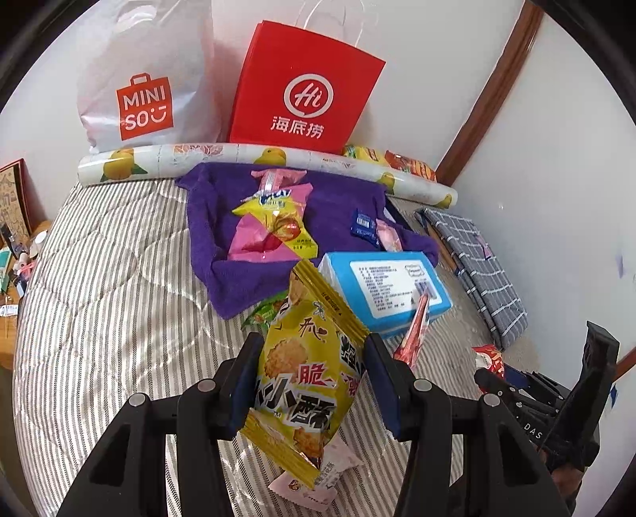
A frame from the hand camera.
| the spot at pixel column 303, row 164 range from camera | 15.1 inches. |
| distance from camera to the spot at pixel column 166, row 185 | 12.3 inches. |
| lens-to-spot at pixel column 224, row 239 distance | 11.0 inches. |
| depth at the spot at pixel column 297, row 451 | 2.6 inches. |
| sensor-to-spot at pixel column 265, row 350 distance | 3.8 inches. |
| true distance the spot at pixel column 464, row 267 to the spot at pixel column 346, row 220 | 9.9 inches. |
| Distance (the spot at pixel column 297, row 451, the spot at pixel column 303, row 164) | 15.8 inches. |
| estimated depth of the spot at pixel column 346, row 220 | 15.3 inches. |
